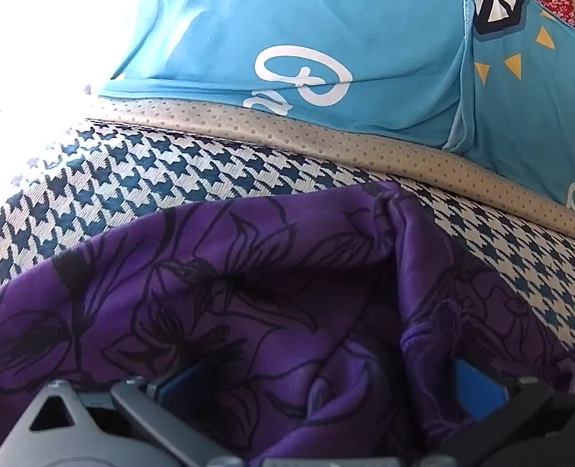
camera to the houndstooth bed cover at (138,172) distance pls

The depth is 23.0 cm.

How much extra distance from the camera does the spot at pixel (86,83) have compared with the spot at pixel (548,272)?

by 5.7 cm

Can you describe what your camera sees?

A rumpled purple cloth with a black floral line pattern lies in front of my gripper, on a surface with a dark and beige houndstooth-style pattern. Behind it is a beige dotted band, and beyond that a bright blue fabric with white and yellow printed shapes. My gripper's fingers show along the bottom edge.

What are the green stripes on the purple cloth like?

The purple cloth has no green stripes; it has a black floral line pattern.

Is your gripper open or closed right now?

It's open.

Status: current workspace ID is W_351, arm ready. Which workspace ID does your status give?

W_351

